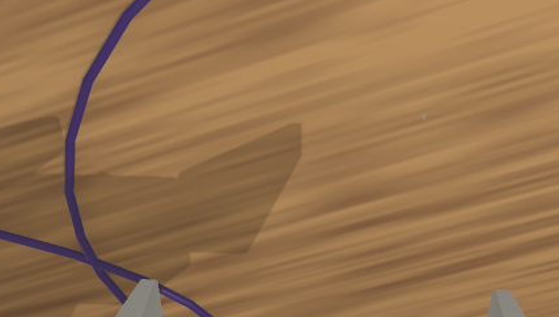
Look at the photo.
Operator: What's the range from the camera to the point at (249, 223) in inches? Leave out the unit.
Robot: 11.5
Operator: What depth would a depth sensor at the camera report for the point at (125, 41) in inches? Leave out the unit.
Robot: 9.8
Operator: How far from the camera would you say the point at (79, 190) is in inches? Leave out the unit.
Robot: 11.3
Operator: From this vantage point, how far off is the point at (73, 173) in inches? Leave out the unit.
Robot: 11.0
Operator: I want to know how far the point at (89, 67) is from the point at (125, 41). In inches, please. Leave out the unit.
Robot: 0.6
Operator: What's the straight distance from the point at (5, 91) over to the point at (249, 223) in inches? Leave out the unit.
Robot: 3.9
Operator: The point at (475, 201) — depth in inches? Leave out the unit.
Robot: 11.0
